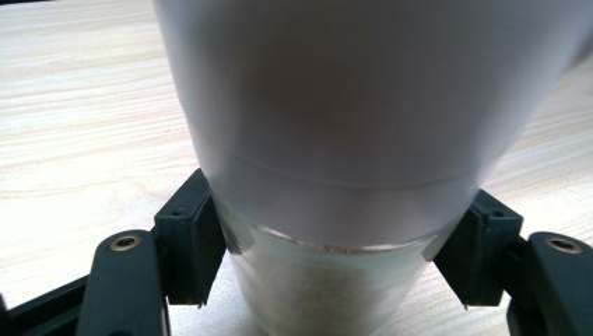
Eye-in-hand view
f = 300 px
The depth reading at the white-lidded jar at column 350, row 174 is 4.8 centimetres.
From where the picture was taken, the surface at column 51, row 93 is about 21.9 centimetres away.
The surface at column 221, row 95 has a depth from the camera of 4.7 centimetres.
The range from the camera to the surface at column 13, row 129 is 18.9 centimetres.
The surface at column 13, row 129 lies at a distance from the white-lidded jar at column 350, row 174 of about 23.5 centimetres.
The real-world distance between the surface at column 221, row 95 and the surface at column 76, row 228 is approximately 13.6 centimetres.
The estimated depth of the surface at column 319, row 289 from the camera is 7.3 centimetres.
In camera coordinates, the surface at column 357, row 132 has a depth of 4.3 centimetres.
